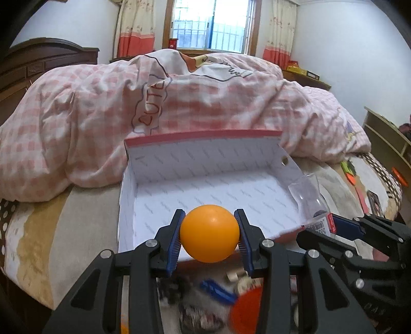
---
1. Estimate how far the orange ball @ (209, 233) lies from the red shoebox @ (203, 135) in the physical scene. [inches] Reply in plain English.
About 7.0 inches, straight-line.
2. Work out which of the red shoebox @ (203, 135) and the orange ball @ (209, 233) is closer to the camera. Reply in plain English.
That's the orange ball.
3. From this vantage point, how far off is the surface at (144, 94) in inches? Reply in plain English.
Roughly 9.2 inches.
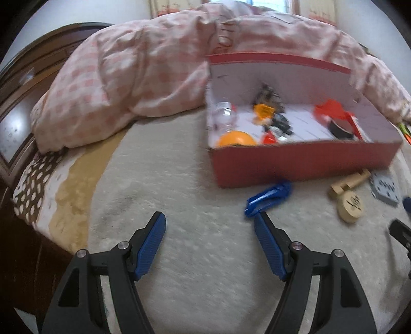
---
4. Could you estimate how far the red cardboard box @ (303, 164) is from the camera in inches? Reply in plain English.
Somewhere near 4.6 inches.
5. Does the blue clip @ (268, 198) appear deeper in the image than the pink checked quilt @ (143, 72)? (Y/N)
N
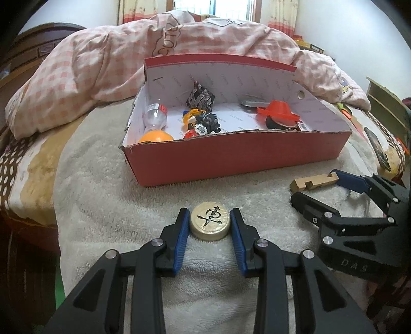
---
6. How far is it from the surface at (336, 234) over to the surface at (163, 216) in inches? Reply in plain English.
roughly 5.2 inches
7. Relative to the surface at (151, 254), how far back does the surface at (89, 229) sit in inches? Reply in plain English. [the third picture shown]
1.3 inches farther.
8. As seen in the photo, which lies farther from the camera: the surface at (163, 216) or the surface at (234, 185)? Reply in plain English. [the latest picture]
It would be the surface at (234, 185).
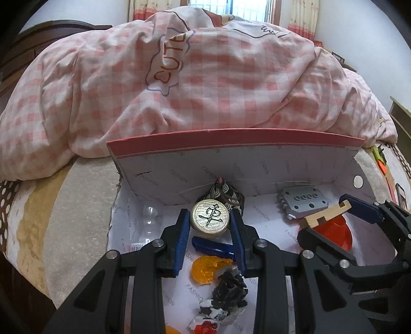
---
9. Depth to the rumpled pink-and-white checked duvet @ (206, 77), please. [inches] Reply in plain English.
7.4 inches, roughly.
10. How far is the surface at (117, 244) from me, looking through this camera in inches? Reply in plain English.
3.6 inches or so.
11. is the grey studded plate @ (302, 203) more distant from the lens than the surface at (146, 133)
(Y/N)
N
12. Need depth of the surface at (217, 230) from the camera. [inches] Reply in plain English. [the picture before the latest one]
It's roughly 4.1 inches from the lens.
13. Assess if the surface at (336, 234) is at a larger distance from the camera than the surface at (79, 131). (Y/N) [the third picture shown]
N
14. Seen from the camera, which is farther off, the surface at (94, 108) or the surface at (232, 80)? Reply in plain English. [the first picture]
The surface at (232, 80) is further.
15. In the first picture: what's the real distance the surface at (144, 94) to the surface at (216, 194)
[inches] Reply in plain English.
Straight line: 8.3 inches.
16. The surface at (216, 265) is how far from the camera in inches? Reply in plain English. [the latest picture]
That's 4.2 inches.
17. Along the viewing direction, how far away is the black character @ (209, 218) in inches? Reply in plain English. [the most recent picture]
The camera is 4.4 inches from the black character @ (209, 218).
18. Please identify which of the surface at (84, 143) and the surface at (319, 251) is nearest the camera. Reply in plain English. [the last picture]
The surface at (319, 251) is in front.
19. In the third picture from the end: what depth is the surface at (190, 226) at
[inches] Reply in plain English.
About 4.9 inches from the camera.
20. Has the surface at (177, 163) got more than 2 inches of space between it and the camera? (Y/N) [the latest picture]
Y
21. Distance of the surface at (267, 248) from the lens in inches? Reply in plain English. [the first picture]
That's 2.8 inches.
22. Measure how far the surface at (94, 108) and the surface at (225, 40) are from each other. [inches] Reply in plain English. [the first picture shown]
Roughly 117.2 inches in a straight line.
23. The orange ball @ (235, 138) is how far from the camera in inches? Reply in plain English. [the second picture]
It's 5.1 inches away.
